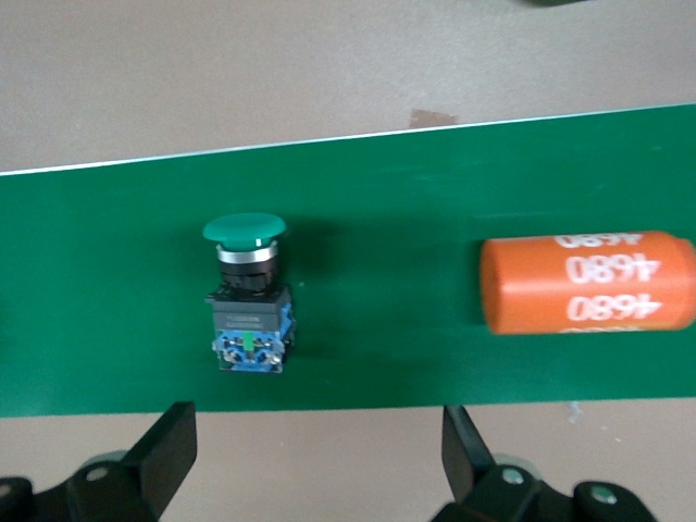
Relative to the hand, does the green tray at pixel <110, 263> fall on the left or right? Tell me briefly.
Left.
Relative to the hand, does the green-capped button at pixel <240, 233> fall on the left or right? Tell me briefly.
Left.
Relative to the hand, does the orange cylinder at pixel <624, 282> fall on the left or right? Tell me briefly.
Right.
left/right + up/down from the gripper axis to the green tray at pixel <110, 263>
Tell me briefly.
Move the gripper 5 inches left and 2 inches up.
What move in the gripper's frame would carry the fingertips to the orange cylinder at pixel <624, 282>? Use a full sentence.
The gripper should go 5 inches right, 2 inches up and 1 inch forward.
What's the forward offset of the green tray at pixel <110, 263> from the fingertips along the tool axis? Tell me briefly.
Roughly 3 inches ahead of the tips.
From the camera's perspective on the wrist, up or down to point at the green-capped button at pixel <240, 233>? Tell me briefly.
Up.
